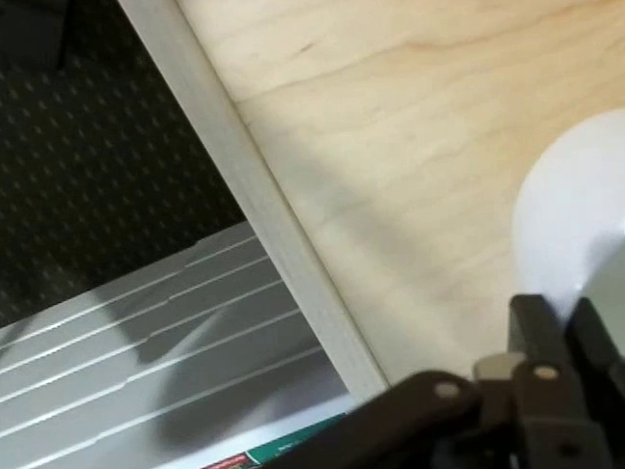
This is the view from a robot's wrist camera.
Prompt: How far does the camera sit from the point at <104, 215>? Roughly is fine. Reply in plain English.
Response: About 1.13 m.

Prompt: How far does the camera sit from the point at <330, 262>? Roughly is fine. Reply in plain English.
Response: About 0.33 m.

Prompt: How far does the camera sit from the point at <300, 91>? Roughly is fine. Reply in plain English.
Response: About 0.30 m.

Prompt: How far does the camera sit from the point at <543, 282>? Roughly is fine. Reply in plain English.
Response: About 0.17 m.

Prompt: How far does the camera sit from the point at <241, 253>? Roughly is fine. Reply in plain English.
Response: About 0.80 m.

